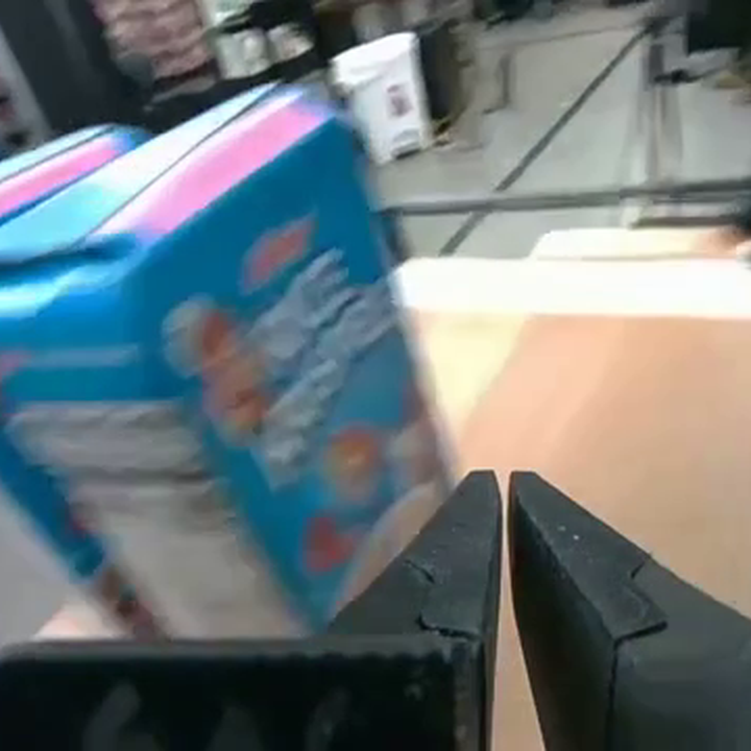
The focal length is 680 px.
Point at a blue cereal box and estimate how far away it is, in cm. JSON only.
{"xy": [178, 301], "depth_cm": 10.2}
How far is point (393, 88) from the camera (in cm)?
345.3
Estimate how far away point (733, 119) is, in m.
3.200
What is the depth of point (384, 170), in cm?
370.2
